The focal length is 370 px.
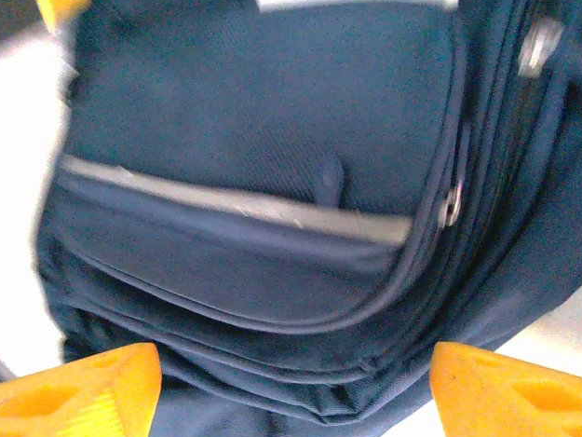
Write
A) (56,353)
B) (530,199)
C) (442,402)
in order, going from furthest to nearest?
(56,353)
(530,199)
(442,402)

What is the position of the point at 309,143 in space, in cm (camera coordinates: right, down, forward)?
(0.8, -3.2, 15.5)

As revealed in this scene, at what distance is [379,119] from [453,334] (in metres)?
0.086

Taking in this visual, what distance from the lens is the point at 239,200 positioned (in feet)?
0.532

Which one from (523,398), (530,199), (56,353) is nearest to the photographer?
(523,398)

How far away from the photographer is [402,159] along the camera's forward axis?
0.460ft

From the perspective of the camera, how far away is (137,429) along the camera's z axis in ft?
0.267

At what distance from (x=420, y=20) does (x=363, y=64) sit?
28mm

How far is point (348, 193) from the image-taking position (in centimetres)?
14.7

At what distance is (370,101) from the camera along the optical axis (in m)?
0.148

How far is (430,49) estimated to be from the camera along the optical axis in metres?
0.144

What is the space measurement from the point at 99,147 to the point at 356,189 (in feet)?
0.506

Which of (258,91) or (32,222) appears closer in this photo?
(258,91)

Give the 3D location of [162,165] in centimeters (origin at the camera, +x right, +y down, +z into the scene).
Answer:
(-6.6, -2.7, 18.7)

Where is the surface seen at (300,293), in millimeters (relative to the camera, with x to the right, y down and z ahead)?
(4, 30, 147)

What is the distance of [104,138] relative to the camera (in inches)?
8.32

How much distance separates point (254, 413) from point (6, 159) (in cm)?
37.1

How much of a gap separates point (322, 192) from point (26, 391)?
110mm

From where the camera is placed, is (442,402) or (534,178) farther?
(534,178)

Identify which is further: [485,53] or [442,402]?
[485,53]

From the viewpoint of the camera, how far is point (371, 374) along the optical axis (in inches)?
5.71

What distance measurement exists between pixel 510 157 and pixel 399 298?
69 millimetres

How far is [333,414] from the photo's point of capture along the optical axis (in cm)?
15.2
